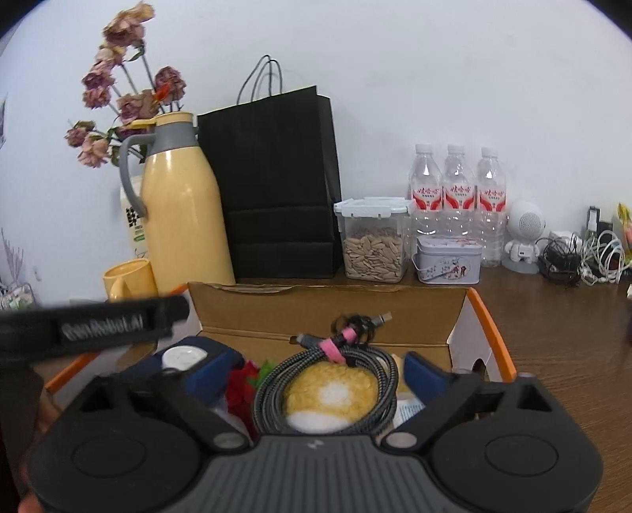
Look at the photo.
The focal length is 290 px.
Find the difference in distance from the camera, the spot at <394, 133> versus the spot at <525, 214>.
A. 29.8 cm B. 6.6 cm C. 14.0 cm D. 3.1 cm
Answer:
B
Find the difference in distance from the camera, the spot at <348, 353> versus the spot at <483, 459>.
A. 23.0 cm B. 14.7 cm C. 56.5 cm D. 36.1 cm
Answer:
B
Now find how far the spot at <348, 353> is from the spot at <483, 459>.
A. 47.0 cm B. 83.8 cm C. 14.8 cm D. 26.3 cm
Answer:
C
Give the depth of the spot at <281, 33> relative to the camera.
A. 69.2 cm B. 169.3 cm C. 108.3 cm D. 44.3 cm
Answer:
D
